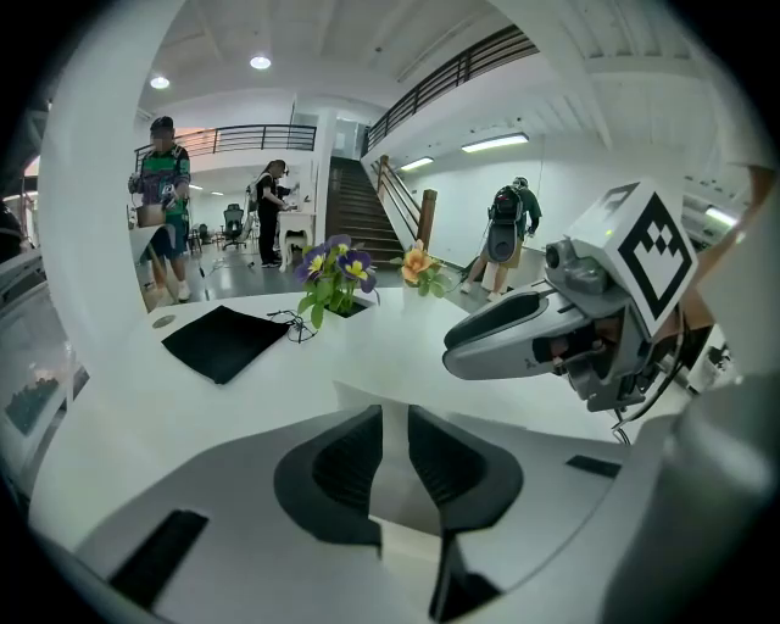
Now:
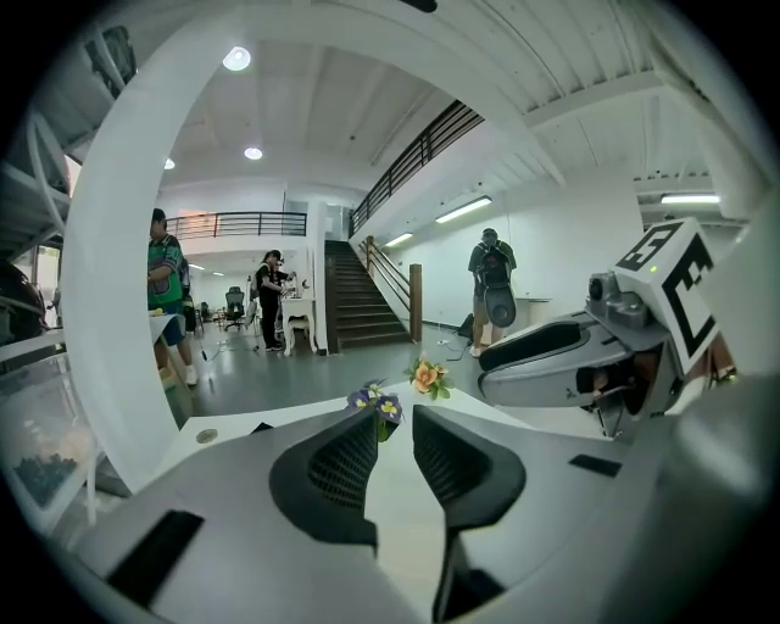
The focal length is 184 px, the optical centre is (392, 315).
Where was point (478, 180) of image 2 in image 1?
[517, 116]
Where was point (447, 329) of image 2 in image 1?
[451, 268]
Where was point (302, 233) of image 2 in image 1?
[310, 147]
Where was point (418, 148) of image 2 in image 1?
[455, 67]
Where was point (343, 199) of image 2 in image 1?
[359, 114]
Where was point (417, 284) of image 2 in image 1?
[429, 212]
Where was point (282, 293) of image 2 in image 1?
[282, 208]
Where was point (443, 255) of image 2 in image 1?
[463, 188]
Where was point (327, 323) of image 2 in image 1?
[326, 241]
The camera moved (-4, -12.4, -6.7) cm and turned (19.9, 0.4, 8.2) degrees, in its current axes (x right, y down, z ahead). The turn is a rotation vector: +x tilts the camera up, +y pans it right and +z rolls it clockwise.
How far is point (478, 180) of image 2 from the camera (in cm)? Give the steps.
Same point in image 1: (517, 116)
Lens distortion: too large to triangulate
Estimated depth ~ 223.6 cm
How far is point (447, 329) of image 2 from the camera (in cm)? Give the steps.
Same point in image 1: (451, 268)
Lens distortion: small
Without the rotation = (451, 268) rotated by (-19.9, -0.4, -8.2) degrees = (445, 325)
Disparity in y = 325 - 329 = -4 px, too small to triangulate
Estimated depth ~ 374.6 cm
